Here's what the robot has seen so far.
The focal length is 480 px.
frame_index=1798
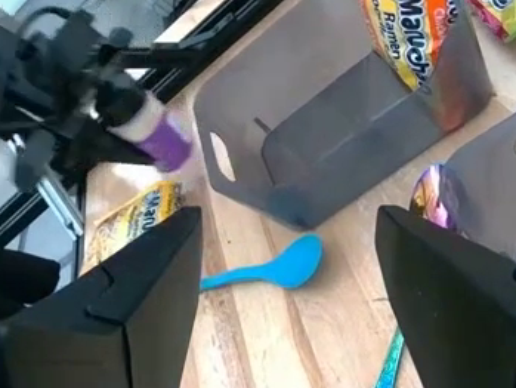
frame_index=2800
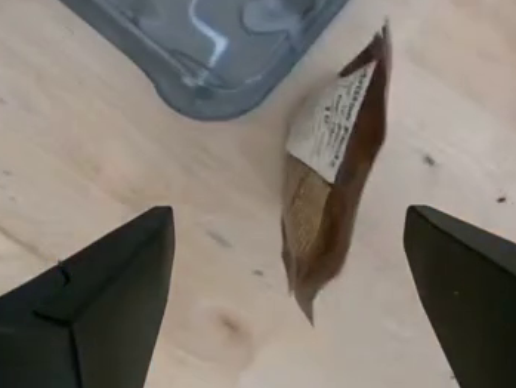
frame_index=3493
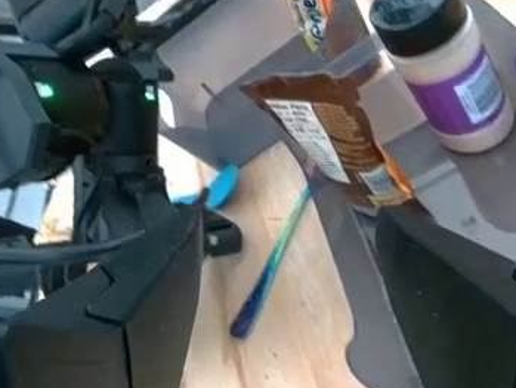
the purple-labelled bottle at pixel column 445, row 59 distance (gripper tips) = 17.6 centimeters
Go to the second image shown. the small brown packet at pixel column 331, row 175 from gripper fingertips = 3.3 centimeters
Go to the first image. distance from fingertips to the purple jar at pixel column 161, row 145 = 35.2 centimeters
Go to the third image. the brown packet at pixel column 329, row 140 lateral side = right
